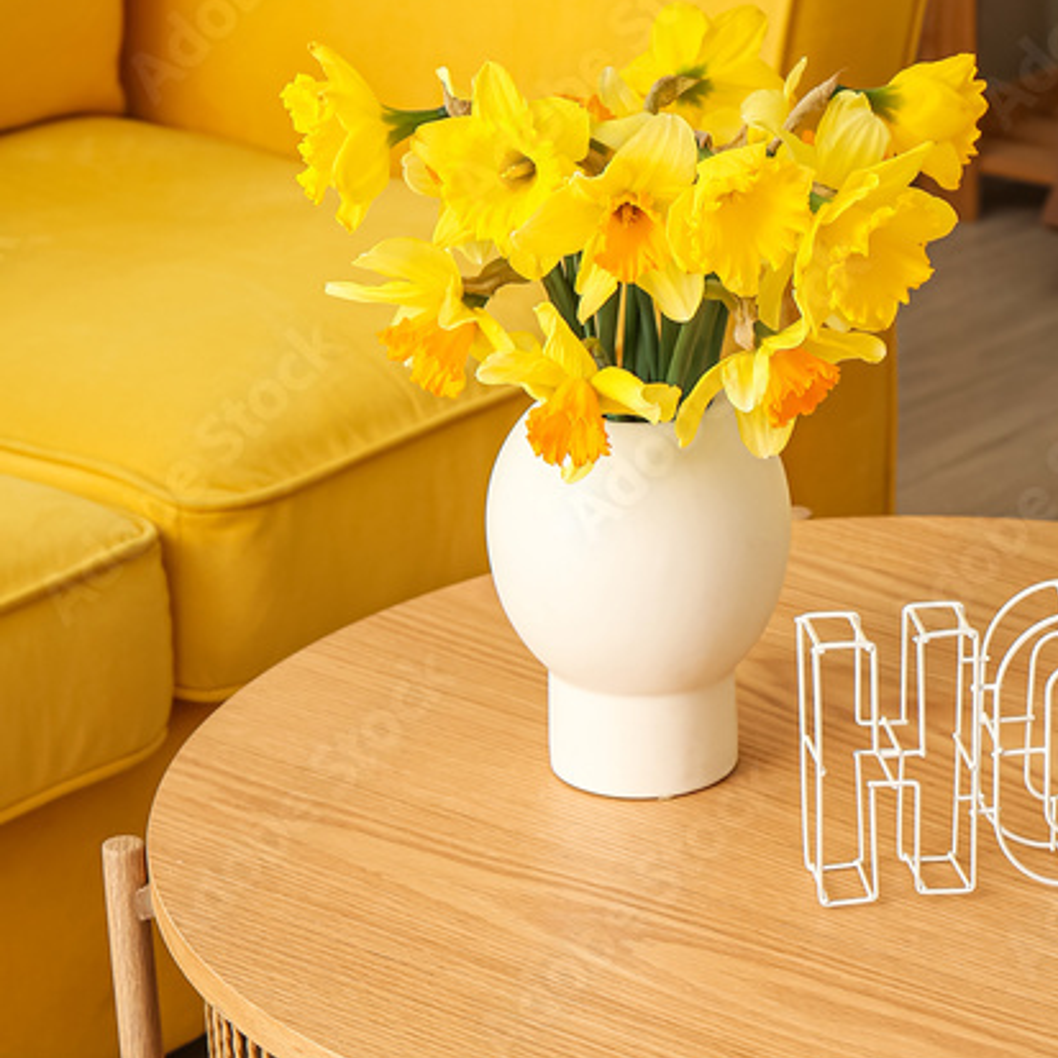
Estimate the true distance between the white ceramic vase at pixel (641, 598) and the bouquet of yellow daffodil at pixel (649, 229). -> Roughly 21 centimetres.
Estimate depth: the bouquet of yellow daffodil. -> Roughly 216 centimetres.
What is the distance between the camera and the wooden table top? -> Roughly 217 centimetres.
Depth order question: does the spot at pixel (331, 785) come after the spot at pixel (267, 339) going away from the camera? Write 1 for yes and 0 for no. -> 0
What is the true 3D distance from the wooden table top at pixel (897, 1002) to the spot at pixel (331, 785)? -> Roughly 39 centimetres.
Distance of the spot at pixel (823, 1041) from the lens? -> Roughly 214 centimetres.
